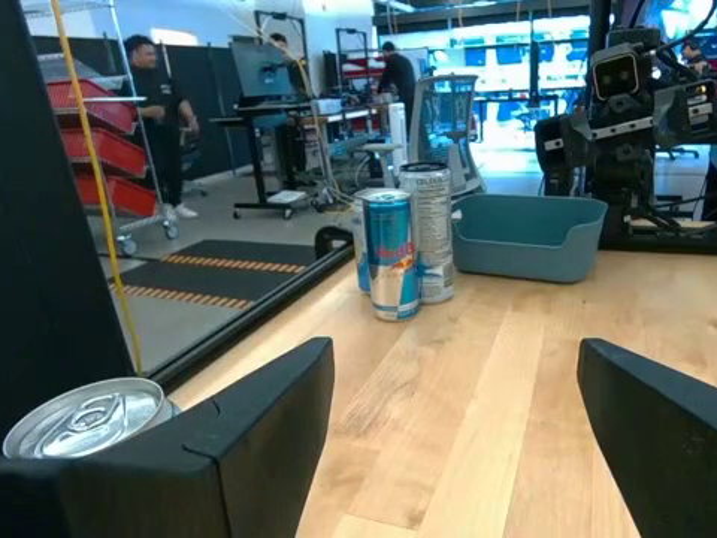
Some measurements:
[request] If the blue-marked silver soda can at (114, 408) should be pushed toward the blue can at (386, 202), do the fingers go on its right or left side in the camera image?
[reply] left
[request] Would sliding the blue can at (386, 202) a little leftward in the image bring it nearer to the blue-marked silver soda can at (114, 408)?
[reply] yes
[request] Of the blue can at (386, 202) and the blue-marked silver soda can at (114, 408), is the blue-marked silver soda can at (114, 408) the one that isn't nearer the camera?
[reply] no
